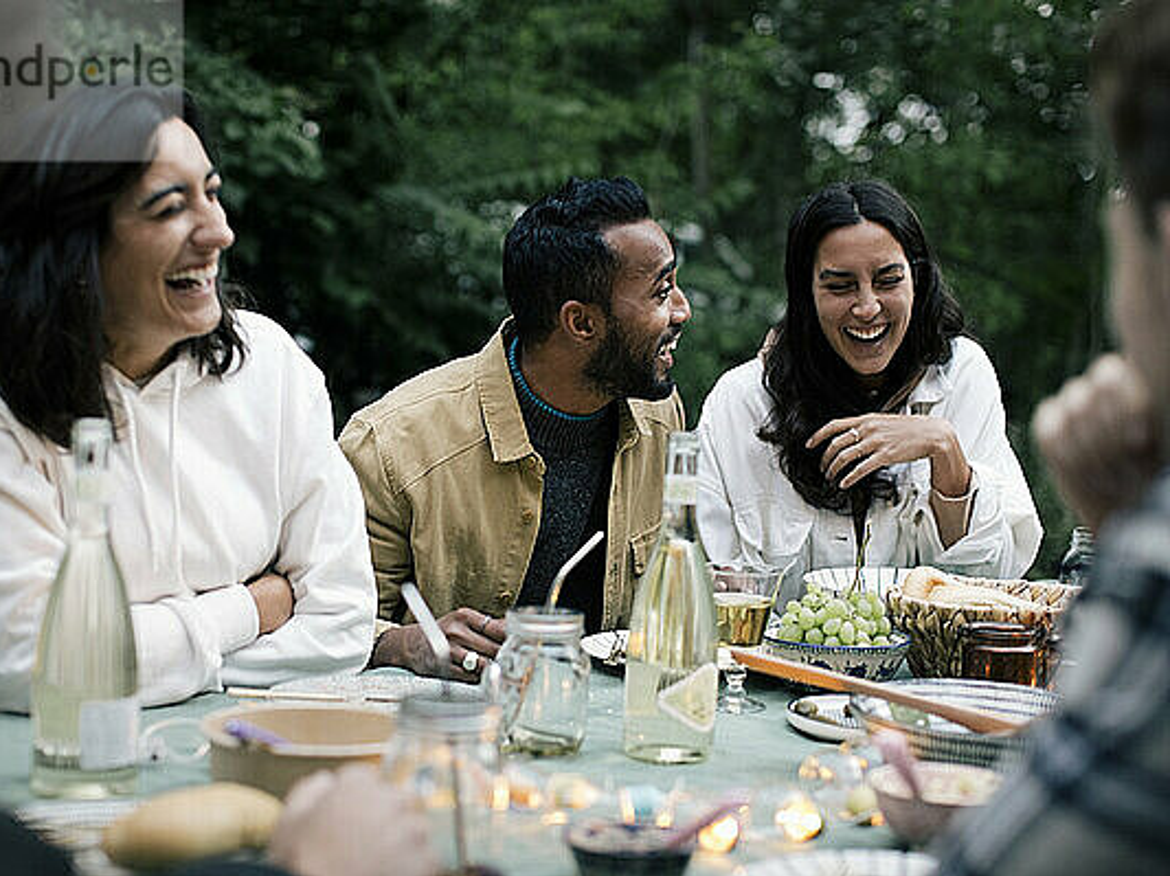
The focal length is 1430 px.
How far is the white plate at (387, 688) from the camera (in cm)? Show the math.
Edges: (270, 688), (481, 688)
Real span ≈ 31.7 cm
Span in the image = 481 - 270 = 211 px
Depth = focal length × real span / span in the image = 1430 × 31.7 / 211 = 214.8 cm
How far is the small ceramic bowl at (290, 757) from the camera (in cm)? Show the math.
Edges: (201, 729), (394, 729)
Real span ≈ 21.9 cm
Span in the image = 394 - 201 = 193 px
Depth = focal length × real span / span in the image = 1430 × 21.9 / 193 = 162.3 cm
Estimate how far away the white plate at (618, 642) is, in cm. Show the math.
Edges: (582, 648), (730, 651)
Real span ≈ 25.3 cm
Span in the image = √((730 - 582)² + (651 - 648)²) = 148 px
Depth = focal length × real span / span in the image = 1430 × 25.3 / 148 = 244.5 cm
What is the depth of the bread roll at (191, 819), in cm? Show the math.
Edges: (100, 841), (282, 806)
Real span ≈ 17.8 cm
Span in the image = √((282 - 100)² + (841 - 806)²) = 185 px
Depth = focal length × real span / span in the image = 1430 × 17.8 / 185 = 137.6 cm
